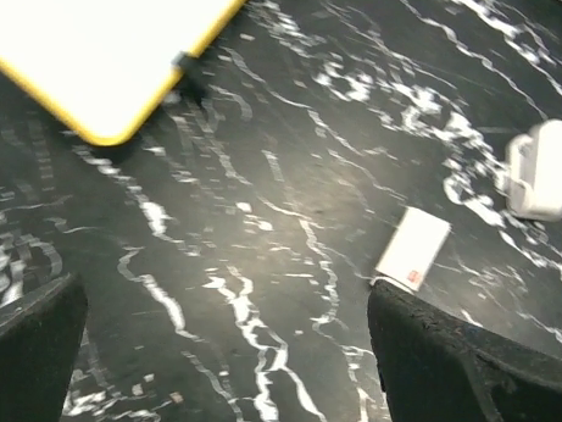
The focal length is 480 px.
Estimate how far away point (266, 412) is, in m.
0.33
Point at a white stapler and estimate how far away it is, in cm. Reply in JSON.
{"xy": [540, 155], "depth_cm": 33.0}
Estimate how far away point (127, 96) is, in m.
0.35
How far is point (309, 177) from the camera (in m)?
0.37
